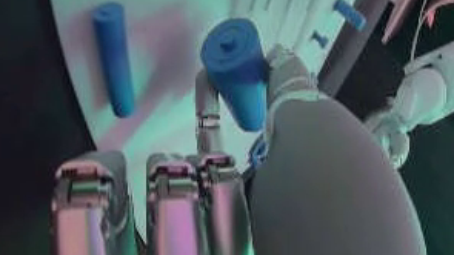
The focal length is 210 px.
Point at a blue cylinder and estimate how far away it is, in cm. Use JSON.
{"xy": [110, 25], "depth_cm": 6.9}
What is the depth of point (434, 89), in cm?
30.6
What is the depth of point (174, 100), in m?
0.149
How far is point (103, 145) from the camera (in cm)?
11.9
